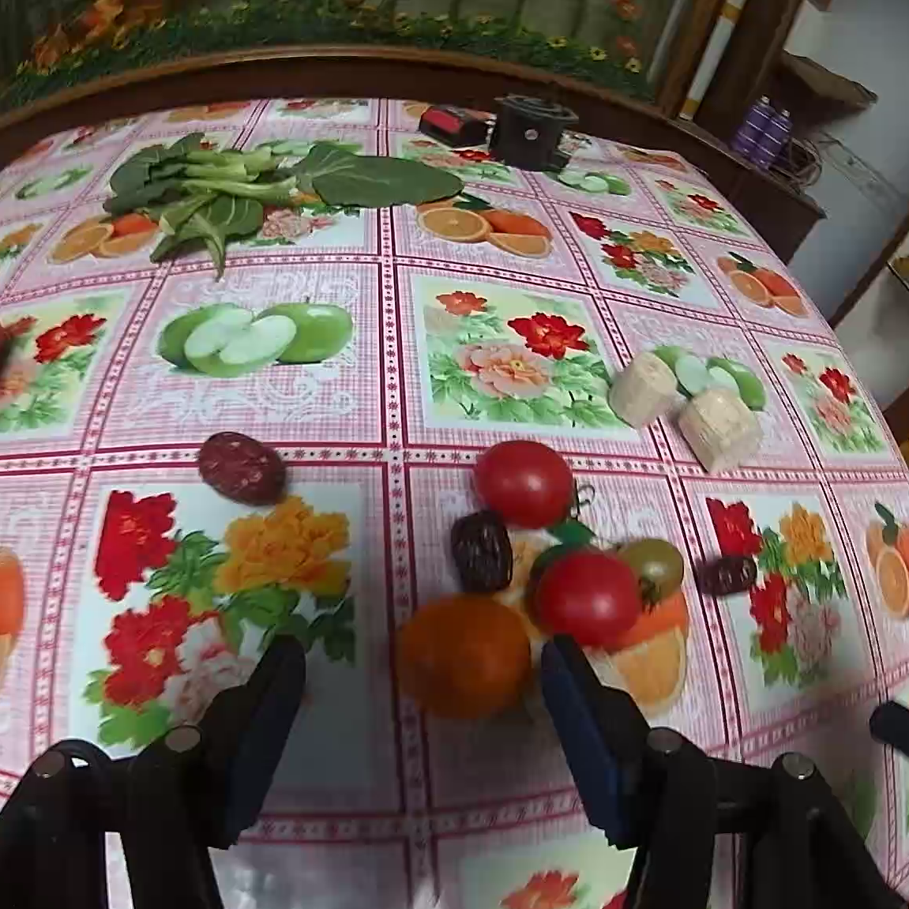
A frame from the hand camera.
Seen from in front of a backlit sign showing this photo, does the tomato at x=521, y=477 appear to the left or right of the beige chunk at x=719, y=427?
Left
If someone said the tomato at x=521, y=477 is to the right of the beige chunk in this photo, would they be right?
No
